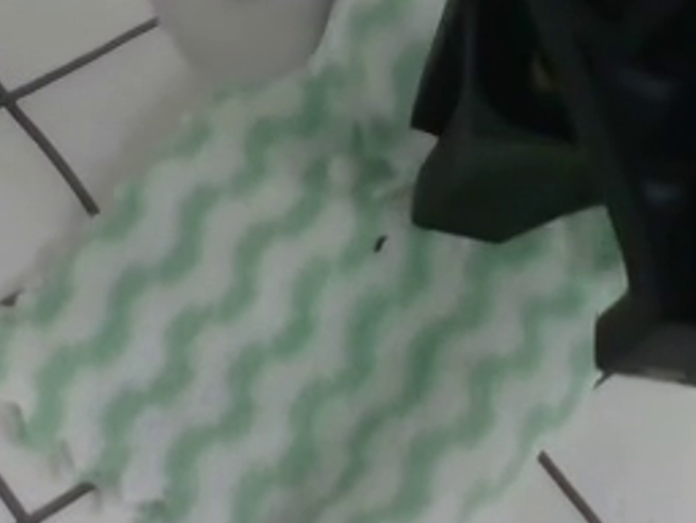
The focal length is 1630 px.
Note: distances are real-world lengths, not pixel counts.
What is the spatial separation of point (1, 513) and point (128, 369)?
1.49 inches

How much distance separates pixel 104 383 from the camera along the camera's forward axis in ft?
1.046

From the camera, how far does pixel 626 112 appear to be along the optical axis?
0.238 m

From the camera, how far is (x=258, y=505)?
31.5 cm

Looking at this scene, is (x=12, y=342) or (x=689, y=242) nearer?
(x=689, y=242)

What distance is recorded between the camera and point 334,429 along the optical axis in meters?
0.324

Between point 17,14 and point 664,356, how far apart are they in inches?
6.94

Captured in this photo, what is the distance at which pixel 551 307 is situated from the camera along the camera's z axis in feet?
1.134

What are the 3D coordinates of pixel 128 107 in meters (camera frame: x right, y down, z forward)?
(-0.047, -0.033, 0.351)

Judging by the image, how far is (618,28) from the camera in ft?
0.774

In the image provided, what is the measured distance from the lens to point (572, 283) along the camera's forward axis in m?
0.349

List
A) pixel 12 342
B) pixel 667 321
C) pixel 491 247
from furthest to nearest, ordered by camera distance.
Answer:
pixel 491 247
pixel 12 342
pixel 667 321

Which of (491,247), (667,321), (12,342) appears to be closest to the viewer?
(667,321)

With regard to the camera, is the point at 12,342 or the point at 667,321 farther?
the point at 12,342

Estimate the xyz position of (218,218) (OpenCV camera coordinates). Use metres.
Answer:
(-0.027, -0.009, 0.341)

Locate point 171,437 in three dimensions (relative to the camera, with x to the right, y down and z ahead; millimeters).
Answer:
(-34, 34, 317)

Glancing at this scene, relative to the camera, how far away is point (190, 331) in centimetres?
32.7

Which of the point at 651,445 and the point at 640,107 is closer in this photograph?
the point at 640,107

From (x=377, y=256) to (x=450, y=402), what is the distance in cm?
3.5

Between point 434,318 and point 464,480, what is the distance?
35 millimetres

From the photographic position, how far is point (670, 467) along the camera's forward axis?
0.342 metres
